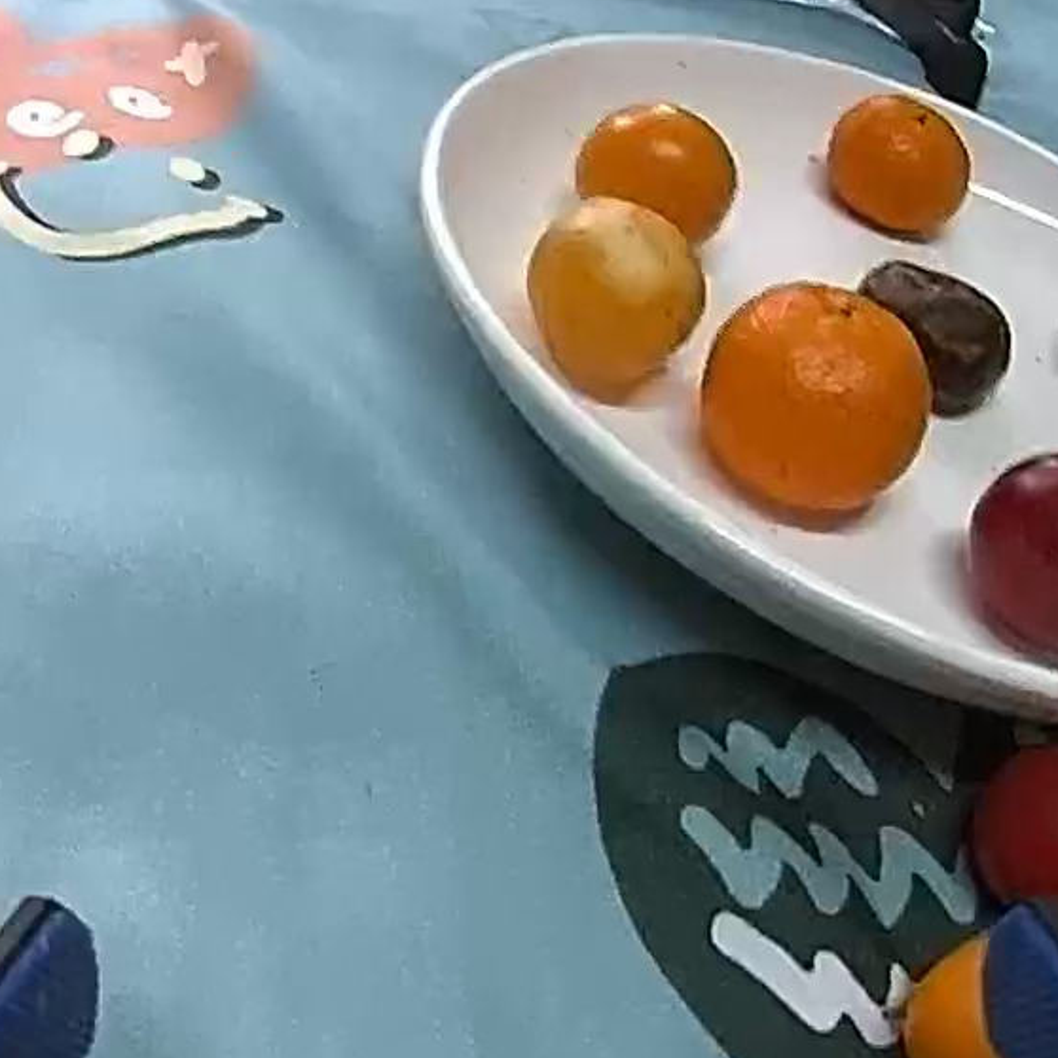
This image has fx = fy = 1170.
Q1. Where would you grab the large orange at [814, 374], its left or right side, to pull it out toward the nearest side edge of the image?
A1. Right

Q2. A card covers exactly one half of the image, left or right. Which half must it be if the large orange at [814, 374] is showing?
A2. Left

